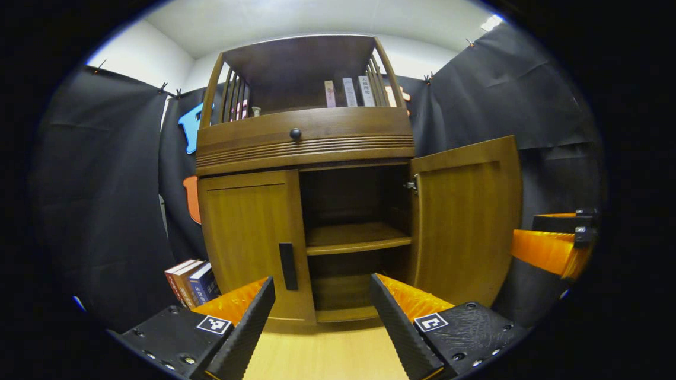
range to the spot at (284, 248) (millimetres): 369
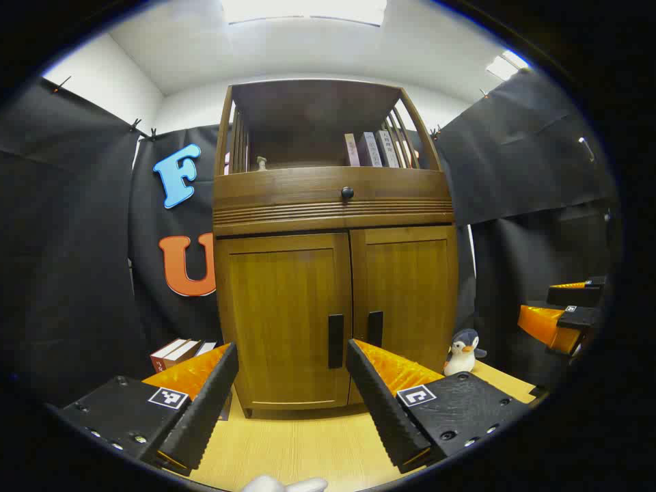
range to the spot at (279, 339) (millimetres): 395
